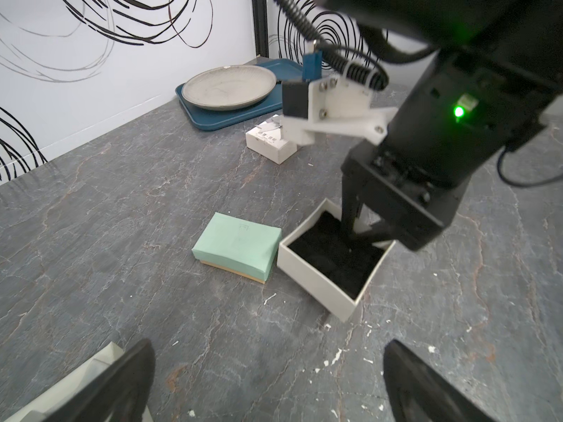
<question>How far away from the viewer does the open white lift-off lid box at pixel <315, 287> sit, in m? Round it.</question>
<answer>About 0.20 metres.</answer>
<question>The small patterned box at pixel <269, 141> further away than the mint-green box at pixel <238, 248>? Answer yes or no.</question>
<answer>Yes.</answer>
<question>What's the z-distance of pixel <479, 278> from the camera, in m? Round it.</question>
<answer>About 0.24 metres.</answer>
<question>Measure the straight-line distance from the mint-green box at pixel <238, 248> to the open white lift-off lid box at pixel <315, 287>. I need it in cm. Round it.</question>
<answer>About 8 centimetres.</answer>
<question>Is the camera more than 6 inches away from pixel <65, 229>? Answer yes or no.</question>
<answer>Yes.</answer>
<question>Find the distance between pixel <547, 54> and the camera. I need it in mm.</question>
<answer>About 95 millimetres.</answer>
